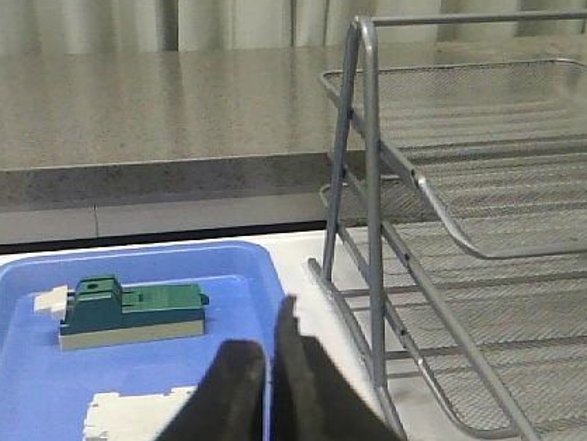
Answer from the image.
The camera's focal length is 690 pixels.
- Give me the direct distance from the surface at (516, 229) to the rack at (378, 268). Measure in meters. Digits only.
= 0.101
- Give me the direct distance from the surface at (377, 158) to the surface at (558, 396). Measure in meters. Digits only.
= 0.217
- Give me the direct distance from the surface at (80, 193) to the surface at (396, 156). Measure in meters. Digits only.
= 0.399
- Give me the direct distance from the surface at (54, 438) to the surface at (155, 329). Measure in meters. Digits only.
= 0.128
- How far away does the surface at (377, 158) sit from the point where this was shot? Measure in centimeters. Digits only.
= 46.9
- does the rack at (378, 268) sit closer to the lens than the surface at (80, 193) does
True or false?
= true
